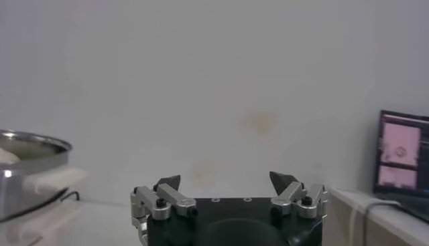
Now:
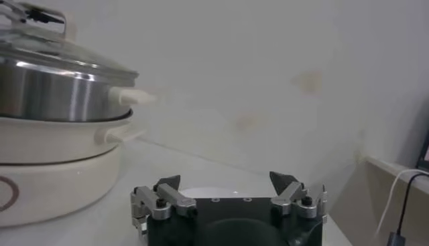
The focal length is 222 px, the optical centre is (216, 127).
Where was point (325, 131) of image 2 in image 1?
[284, 168]
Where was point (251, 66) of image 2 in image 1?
[202, 115]
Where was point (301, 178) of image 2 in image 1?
hidden
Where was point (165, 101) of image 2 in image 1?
[120, 160]
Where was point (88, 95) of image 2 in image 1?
out of view
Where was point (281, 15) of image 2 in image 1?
[223, 64]
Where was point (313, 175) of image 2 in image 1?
hidden
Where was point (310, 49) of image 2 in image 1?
[256, 93]
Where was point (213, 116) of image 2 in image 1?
[171, 168]
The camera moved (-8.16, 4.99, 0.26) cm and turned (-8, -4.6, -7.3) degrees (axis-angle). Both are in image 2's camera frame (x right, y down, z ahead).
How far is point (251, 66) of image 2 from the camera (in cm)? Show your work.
In image 1: (202, 115)
Lens distortion: small
Corrected for the turn = (202, 115) rotated by (8, 4.6, 7.3) degrees = (223, 83)
Disparity in x = 223 - 251 = -28 px
Pixels from centre = 223 - 216 = 7 px
Depth = (focal length * move right - pixels from centre * move ahead) / disparity = (222 * (-8.16) - 7 * 0.26) / (-28) = (-1811.52 - 1.82) / (-28) = -1813.34 / (-28) = 64.8 cm
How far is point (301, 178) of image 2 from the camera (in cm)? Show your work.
In image 1: hidden, so can't triangulate
Estimated depth ≈ 70.8 cm
